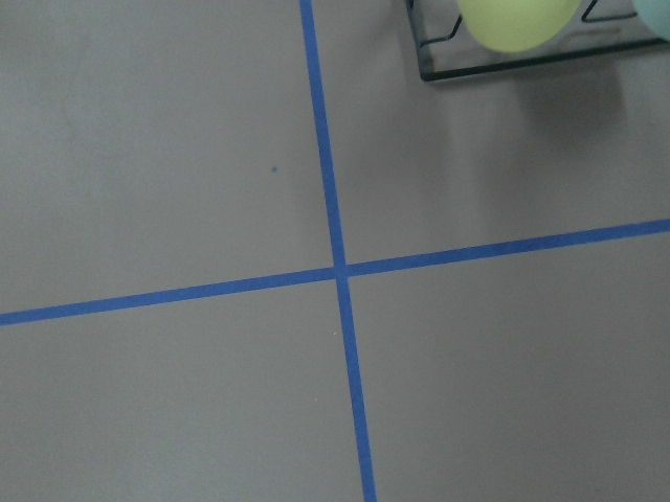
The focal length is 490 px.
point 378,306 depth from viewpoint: 0.399 meters
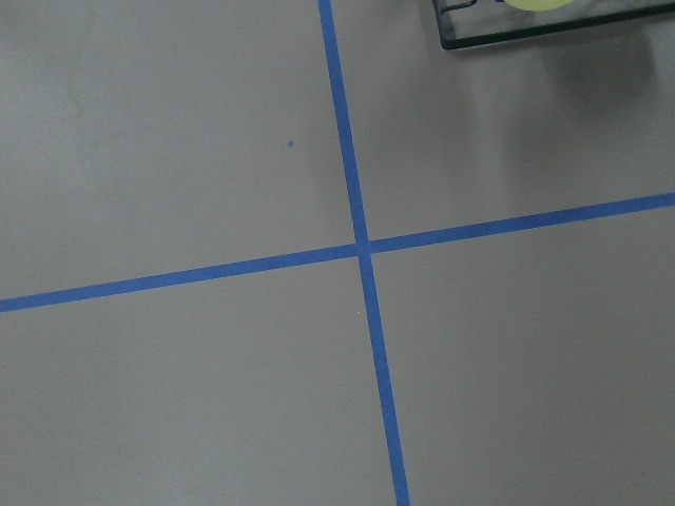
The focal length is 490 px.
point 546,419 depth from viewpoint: 0.366 meters
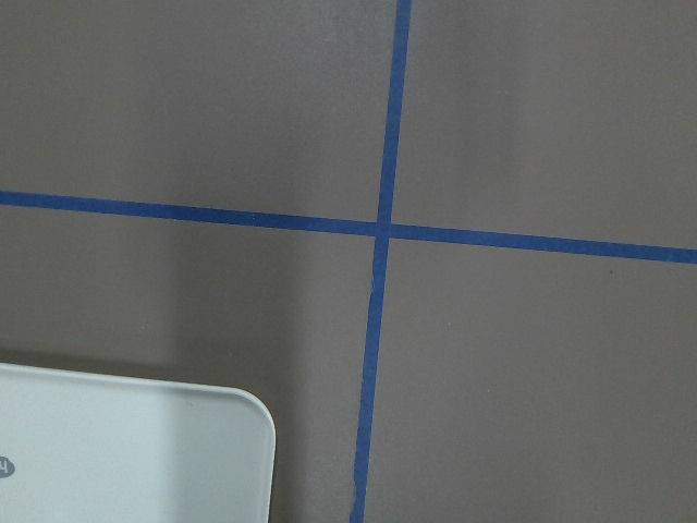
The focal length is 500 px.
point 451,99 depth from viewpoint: 0.353 meters
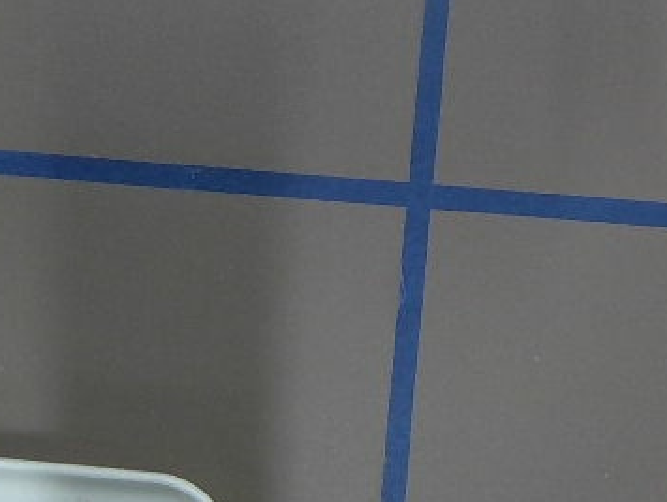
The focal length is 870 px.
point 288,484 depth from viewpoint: 0.359 meters
